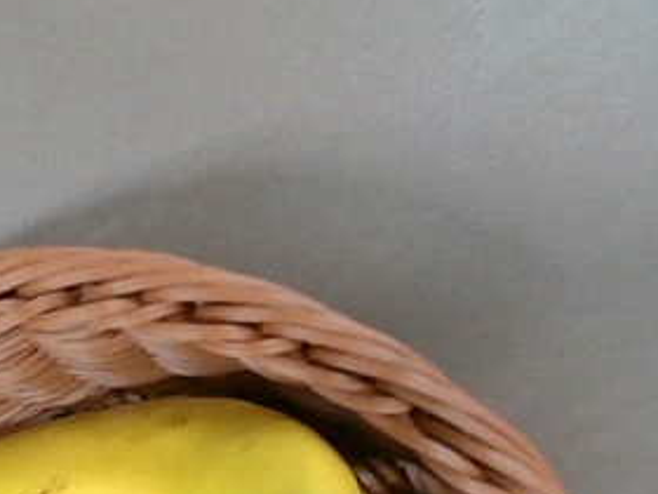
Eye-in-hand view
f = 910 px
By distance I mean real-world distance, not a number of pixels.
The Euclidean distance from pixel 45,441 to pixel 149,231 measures 7 cm.
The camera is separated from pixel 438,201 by 23 cm.
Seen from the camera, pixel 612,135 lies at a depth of 23 cm.
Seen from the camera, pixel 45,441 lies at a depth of 20 cm.
